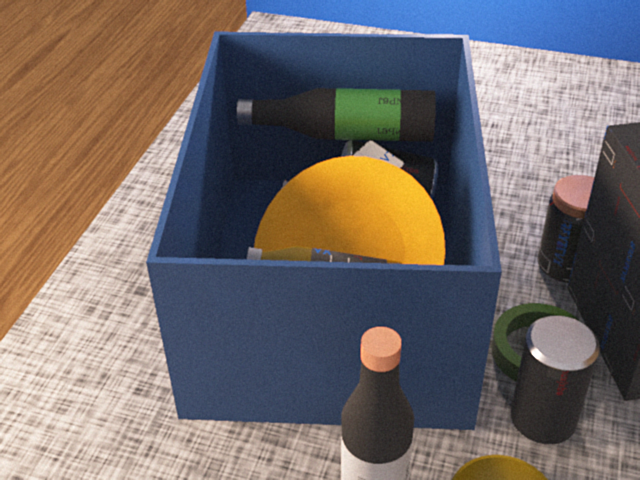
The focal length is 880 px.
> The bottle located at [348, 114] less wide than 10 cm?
Yep.
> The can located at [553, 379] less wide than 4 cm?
Nope.
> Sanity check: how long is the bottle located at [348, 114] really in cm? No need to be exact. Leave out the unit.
23
